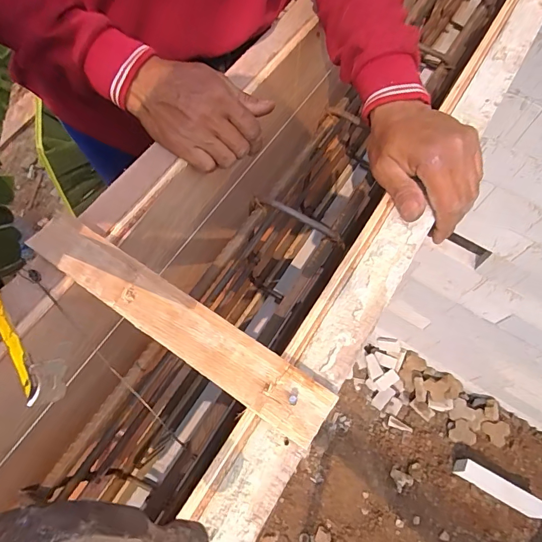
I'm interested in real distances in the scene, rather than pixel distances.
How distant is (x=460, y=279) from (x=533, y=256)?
0.457 m

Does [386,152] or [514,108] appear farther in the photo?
[514,108]

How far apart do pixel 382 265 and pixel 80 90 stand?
13.78 inches

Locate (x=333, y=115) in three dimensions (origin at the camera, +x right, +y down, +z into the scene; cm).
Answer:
(7.5, -18.7, 47.8)

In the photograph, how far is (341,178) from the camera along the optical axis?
75.1 cm

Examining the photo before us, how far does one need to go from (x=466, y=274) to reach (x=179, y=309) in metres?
2.203

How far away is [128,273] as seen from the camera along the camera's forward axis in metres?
0.317

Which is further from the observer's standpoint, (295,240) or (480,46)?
(295,240)

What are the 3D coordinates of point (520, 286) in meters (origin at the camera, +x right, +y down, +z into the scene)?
(1.269, 0.078, 2.015)

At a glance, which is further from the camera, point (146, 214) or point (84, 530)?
point (146, 214)

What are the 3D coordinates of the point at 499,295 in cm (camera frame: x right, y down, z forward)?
(124.0, 13.5, 215.5)

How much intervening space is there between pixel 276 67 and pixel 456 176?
0.815 feet

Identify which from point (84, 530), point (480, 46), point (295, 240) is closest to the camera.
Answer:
point (84, 530)

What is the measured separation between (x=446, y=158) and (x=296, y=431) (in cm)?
24.3

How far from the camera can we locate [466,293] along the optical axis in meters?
2.300

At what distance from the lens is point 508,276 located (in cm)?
201.7

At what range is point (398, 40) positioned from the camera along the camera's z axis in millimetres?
380

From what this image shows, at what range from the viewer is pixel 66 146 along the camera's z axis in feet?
4.815

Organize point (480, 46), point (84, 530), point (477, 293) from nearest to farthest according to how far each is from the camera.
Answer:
1. point (84, 530)
2. point (480, 46)
3. point (477, 293)

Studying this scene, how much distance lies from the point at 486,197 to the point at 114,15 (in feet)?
5.666

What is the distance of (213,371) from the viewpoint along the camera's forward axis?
0.284 meters

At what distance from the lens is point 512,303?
2.134 meters

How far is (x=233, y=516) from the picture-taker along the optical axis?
10.13 inches
